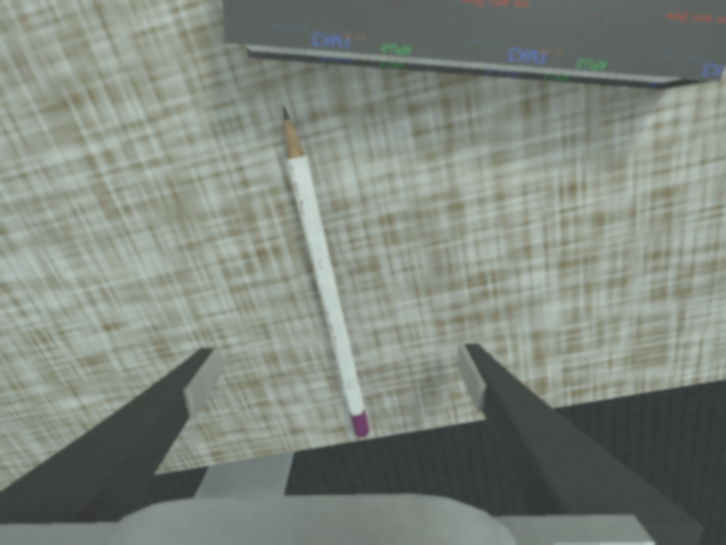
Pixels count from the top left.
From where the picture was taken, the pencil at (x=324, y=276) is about 5.3 in away.
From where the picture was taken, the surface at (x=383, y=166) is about 5.0 in away.
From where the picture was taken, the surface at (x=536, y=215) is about 5.2 in away.
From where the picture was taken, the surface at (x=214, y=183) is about 5.1 in away.
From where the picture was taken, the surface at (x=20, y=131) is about 4.9 in away.
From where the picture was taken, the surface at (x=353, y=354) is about 6.1 in away.
